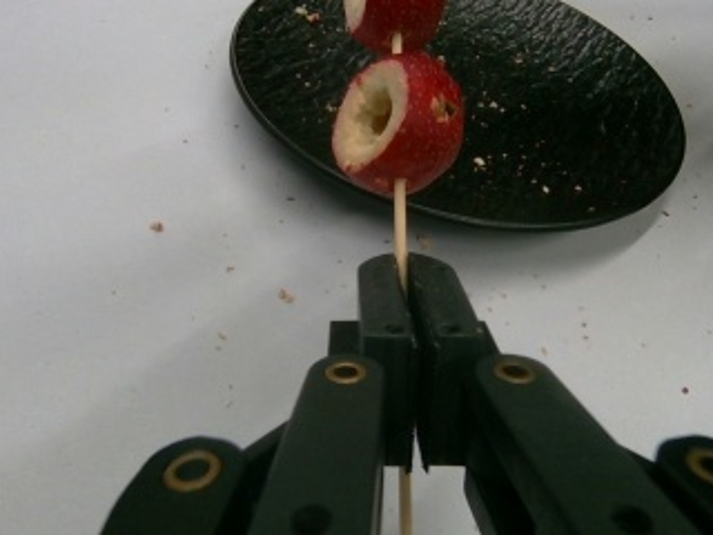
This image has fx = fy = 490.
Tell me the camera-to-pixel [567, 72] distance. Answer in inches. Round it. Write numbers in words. ten inches
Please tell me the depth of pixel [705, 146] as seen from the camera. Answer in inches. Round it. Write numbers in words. ten inches
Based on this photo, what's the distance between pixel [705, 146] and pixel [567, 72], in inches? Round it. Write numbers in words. three inches
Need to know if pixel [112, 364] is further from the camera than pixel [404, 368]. yes
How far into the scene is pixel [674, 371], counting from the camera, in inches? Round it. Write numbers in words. six inches
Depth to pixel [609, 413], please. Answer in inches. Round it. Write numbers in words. six inches
